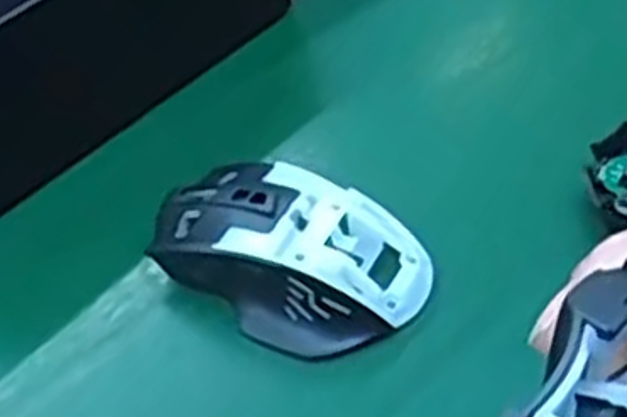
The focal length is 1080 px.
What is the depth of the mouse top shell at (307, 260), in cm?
43.1
